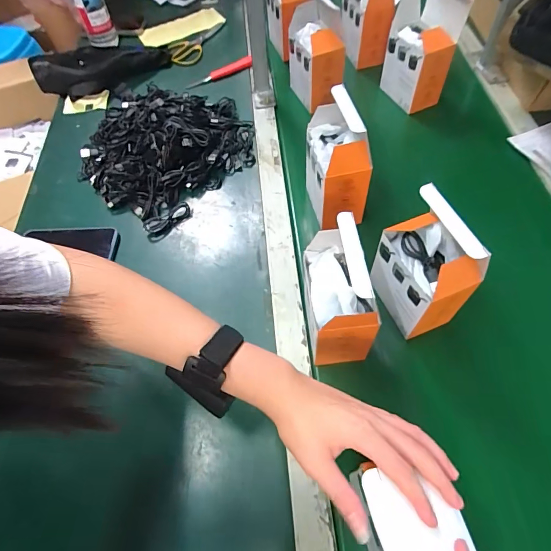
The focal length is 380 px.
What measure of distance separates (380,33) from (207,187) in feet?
1.528

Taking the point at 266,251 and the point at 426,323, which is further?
the point at 266,251

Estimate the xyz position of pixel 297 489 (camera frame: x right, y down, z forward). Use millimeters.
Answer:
(23, 224, 394)

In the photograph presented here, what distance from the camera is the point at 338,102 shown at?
49.3 centimetres

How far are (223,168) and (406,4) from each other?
41.5 centimetres

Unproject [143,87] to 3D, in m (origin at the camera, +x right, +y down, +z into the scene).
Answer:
(-0.265, -0.378, 0.758)

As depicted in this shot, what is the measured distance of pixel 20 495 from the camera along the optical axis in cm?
45.3

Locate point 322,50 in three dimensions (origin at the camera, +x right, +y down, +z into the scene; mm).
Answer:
(79, -377, 632)

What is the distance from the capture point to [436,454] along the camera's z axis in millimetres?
297

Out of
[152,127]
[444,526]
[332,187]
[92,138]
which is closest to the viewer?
[444,526]

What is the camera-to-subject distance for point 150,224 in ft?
1.897

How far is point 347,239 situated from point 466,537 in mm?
251

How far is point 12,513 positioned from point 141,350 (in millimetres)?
311

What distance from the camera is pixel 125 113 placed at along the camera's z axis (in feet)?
2.098

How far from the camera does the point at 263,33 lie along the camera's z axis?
0.861 m

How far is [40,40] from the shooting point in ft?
5.569

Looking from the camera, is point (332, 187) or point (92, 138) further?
point (92, 138)

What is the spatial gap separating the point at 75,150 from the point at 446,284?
662 millimetres

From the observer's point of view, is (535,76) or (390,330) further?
(535,76)

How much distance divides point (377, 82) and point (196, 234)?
511mm

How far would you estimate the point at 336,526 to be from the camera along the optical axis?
0.375 m

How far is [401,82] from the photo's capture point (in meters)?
0.683

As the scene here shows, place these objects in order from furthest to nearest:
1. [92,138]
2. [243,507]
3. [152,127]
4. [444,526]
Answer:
[92,138] → [152,127] → [243,507] → [444,526]
